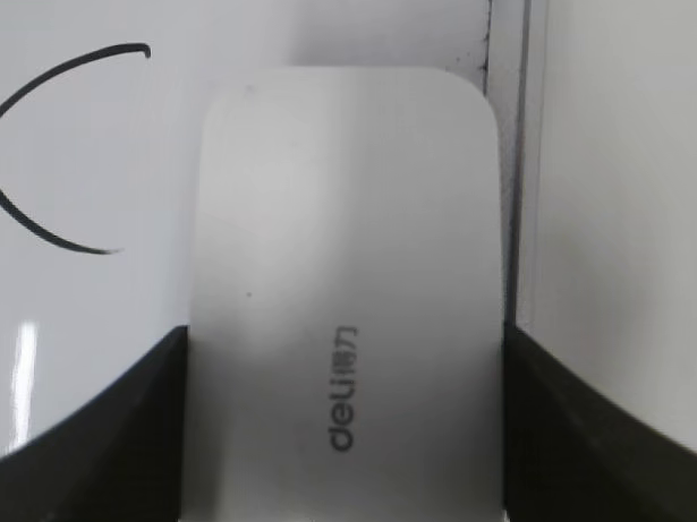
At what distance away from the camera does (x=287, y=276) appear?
0.104 metres

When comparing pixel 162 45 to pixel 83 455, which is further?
pixel 162 45

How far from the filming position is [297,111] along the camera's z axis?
0.109m

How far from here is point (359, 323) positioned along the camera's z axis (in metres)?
0.103

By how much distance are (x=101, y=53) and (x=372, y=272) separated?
15.4 cm

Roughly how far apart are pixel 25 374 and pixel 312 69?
15.3 cm

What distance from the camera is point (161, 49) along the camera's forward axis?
19.8cm

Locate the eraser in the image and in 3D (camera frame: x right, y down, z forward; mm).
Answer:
(345,275), at (-1, 3, 104)

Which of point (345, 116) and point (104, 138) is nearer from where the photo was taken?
point (345, 116)

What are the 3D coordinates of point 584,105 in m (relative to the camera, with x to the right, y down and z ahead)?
(0.079, -0.052, 0.187)

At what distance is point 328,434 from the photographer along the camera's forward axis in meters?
0.101

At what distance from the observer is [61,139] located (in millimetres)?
199

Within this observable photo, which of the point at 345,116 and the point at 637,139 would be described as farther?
the point at 637,139

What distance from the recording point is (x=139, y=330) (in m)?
0.190

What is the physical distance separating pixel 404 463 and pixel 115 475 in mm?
49

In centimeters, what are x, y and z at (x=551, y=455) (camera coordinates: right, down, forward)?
(3.1, 3.0, 8.6)

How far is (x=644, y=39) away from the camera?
18.7 cm

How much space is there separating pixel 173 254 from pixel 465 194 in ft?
0.389
